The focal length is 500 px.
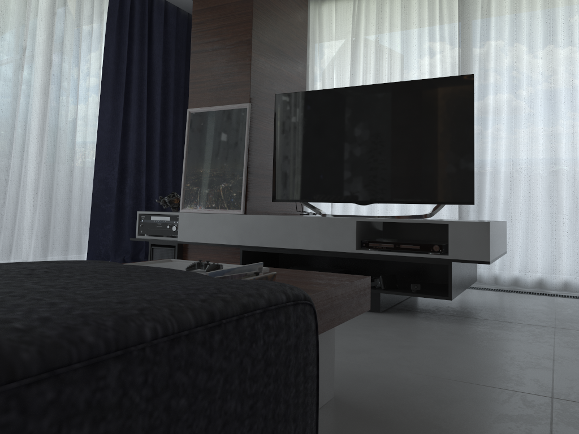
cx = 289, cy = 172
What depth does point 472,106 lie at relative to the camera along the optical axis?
2.67m

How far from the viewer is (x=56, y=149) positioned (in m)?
3.84

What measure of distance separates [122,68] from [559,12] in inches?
140

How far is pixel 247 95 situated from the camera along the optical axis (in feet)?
10.4

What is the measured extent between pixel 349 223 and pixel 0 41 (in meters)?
2.72

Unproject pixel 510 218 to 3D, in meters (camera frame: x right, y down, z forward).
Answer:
(1.65, 0.35, 3.72)

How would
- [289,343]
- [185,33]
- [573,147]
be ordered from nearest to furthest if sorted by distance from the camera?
1. [289,343]
2. [573,147]
3. [185,33]

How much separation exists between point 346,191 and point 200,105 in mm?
1160

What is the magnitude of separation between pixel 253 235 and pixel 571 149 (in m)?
2.38

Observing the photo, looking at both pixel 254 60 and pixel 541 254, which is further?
pixel 541 254

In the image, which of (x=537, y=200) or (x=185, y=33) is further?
(x=185, y=33)

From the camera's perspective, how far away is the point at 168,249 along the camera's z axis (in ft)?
10.9

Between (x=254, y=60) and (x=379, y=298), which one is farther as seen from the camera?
(x=254, y=60)

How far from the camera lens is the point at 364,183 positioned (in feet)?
9.58

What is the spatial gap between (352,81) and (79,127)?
2.34 meters

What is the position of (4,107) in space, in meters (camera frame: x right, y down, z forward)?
(-2.01, -0.46, 3.51)

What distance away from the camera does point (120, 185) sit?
4423mm

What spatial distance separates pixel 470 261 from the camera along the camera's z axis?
2.42 m

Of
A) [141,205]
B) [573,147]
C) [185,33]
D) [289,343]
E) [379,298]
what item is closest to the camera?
[289,343]

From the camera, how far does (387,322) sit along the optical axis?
2.44 meters

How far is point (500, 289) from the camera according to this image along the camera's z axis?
3.67 m

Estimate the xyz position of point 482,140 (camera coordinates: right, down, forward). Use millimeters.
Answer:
(1489, -247, 3852)

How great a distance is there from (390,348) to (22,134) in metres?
3.00
